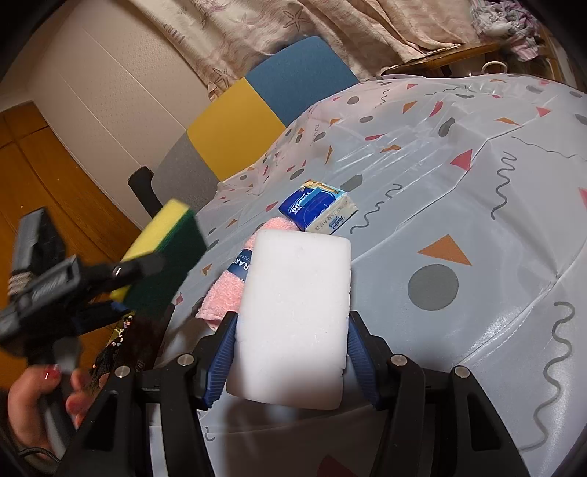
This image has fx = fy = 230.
**For the white foam block at pixel (294,319), is its width over 4 centimeters?**
yes

**What's the depth of the blue tissue pack at pixel (318,212) in this frame, in centimetres?**
19.5

**I'd like to know the distance between the blue tissue pack at pixel (318,212) and the white foam block at pixel (294,319). Measure in centimetres.**
11.5

